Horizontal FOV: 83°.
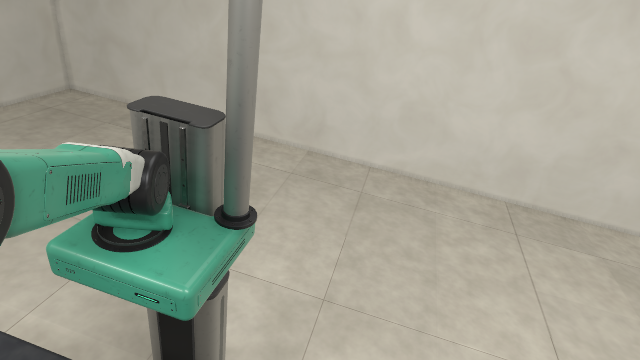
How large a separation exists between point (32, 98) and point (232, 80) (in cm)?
399.4

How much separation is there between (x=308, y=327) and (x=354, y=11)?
230.4 cm

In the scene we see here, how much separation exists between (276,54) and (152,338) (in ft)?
8.536

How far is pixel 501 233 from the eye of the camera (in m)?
2.741

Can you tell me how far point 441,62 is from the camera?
2827 mm

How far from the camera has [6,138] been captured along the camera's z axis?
2.838 meters

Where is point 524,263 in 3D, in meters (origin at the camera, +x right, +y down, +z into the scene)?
(1.379, 0.563, 2.464)

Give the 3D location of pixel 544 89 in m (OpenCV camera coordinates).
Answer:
(1.672, -0.674, 2.722)

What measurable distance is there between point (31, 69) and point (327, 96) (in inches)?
111.28

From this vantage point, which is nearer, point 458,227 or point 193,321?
point 193,321

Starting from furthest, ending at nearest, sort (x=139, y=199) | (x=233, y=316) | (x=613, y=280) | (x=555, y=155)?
(x=555, y=155) → (x=613, y=280) → (x=233, y=316) → (x=139, y=199)

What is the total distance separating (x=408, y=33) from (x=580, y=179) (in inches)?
71.29

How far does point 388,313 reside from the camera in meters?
1.915

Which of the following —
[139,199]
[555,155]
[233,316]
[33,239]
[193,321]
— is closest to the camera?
[139,199]

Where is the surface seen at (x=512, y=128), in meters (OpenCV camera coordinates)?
(1.530, -0.409, 2.904)

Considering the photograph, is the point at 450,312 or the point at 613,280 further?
the point at 613,280

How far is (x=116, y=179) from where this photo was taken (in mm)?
501

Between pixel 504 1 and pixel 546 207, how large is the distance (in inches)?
67.32

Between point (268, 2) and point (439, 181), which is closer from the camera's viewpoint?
point (268, 2)

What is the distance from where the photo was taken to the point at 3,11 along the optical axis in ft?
10.174

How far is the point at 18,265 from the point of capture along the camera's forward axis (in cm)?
182.1

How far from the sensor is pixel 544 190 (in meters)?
3.055

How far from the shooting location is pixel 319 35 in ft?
9.777
